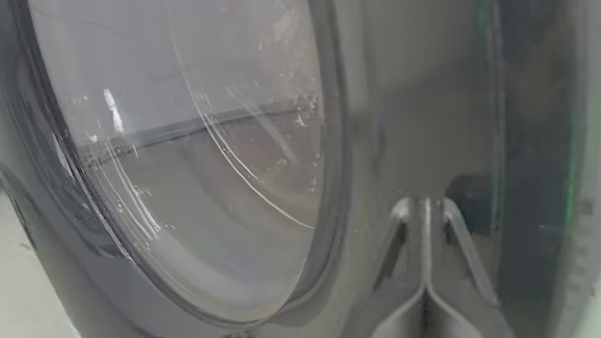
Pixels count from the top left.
Give the 3D distance separating the point at (x=113, y=139) and the point at (x=479, y=230). I need it in inches. No need to be exact. Just the number.
11
Say the depth of the point at (x=479, y=230). I need it in inches. No need to be exact. Just the number.
5
Depth of the point at (x=383, y=97) from the viewer, in inches? No need to be exact. Just the number.
5
At what distance from the camera does the point at (x=495, y=202) appear, in inches? No need to be exact. Just the number.
4
How much extra distance from the camera does the point at (x=18, y=124) have compared with the point at (x=399, y=73), in inches? No need to be exact. Just the number.
10
So how far away from us is the point at (x=113, y=139) in this picture, in inches? No need to be exact. Just the number.
14
